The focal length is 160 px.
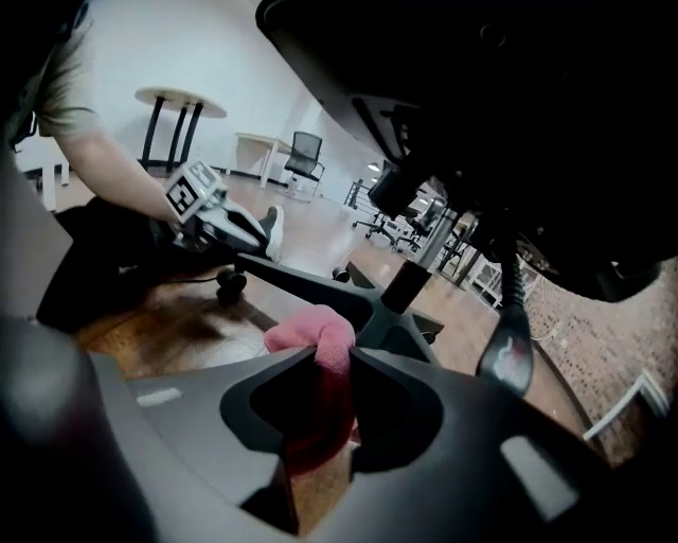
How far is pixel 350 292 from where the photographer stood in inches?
10.64

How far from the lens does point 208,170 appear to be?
20.6 cm

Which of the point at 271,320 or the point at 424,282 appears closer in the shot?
the point at 424,282

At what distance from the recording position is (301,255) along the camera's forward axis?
704 mm

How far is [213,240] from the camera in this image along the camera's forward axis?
23.7cm

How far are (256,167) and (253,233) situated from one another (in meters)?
3.34

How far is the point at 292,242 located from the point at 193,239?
576 millimetres

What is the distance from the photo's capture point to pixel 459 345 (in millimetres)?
577

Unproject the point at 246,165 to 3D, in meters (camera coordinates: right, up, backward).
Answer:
(-1.660, 1.884, -2.441)

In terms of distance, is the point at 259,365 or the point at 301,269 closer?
the point at 259,365

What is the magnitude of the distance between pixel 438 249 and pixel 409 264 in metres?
0.05

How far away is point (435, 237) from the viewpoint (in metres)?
0.21

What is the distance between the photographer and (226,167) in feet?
6.86

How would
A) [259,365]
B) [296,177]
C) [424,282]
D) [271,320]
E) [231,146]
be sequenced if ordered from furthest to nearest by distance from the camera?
[296,177] → [231,146] → [271,320] → [424,282] → [259,365]

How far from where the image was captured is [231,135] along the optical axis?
1805 millimetres

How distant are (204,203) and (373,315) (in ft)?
1.05

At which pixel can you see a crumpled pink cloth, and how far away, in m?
[316, 337], 0.108 m

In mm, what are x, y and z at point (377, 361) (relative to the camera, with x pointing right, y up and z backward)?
(23, -52, -79)
